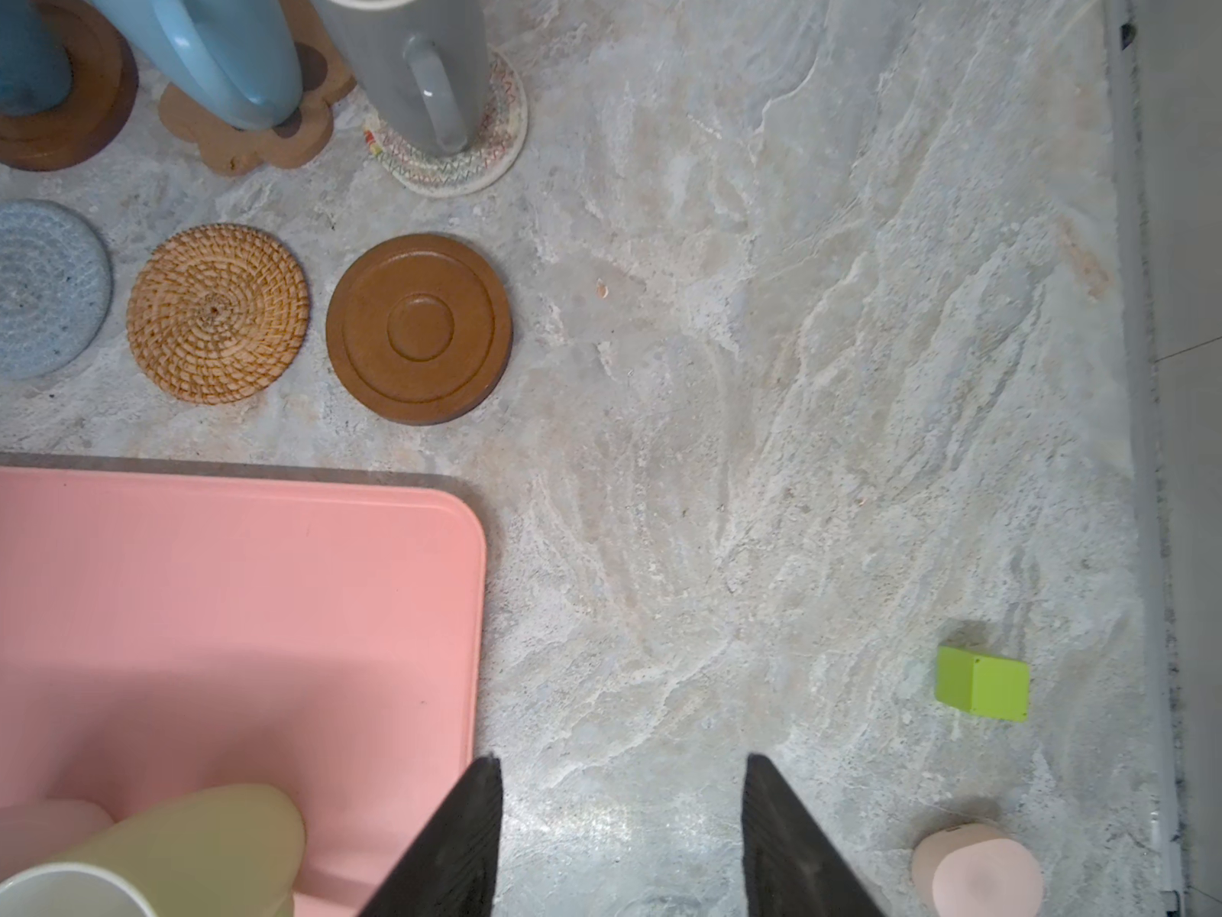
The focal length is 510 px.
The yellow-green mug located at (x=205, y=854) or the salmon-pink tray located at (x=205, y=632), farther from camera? The salmon-pink tray.
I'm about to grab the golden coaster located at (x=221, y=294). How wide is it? Maybe 11 centimeters.
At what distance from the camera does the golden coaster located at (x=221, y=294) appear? 31 centimeters from the camera.
